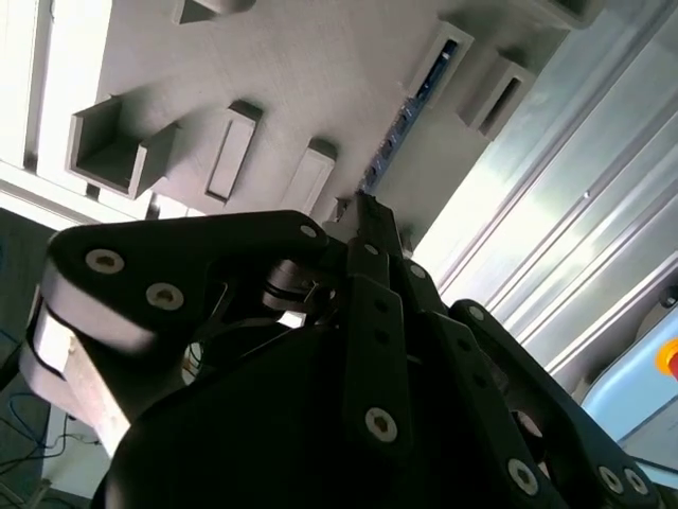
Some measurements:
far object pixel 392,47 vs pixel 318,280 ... Pixel 392,47.
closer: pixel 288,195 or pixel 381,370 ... Pixel 381,370.
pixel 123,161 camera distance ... 23.4 centimeters.
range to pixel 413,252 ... 27.4 centimeters.
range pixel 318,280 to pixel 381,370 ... 4.2 centimeters.
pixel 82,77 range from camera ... 23.1 centimeters.
